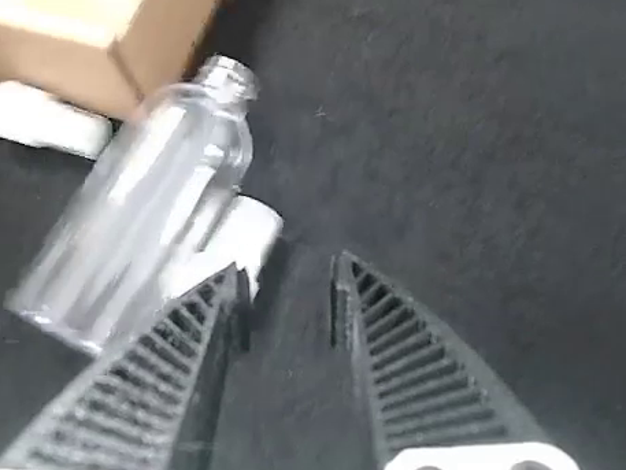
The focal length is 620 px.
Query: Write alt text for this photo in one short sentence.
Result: A ribbed two-fingered gripper reaches toward a clear bottle and white objects on a dark surface.
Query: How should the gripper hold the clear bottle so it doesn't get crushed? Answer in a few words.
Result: Gently, around its sides
Query: Check whether the distance from the camera to the point at [128, 36] is below 50 centimetres.
Result: yes
Query: For the log: distance between pixel [284, 41] and the point at [128, 36]? Use centimetres.
Result: 7.1 centimetres
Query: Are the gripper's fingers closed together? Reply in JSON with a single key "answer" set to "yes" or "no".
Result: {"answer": "no"}
